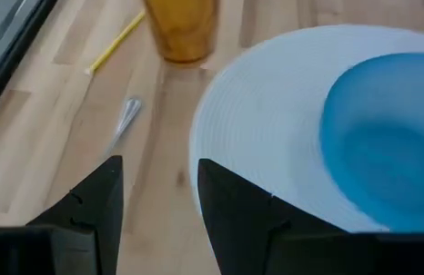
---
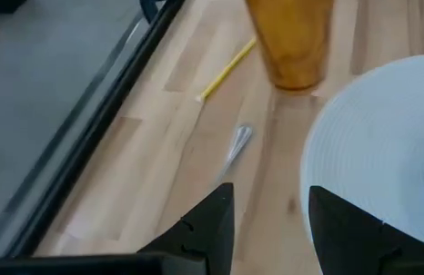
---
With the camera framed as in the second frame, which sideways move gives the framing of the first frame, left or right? right
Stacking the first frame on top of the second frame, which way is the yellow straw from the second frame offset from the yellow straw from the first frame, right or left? right
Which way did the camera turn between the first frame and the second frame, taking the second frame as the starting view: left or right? right
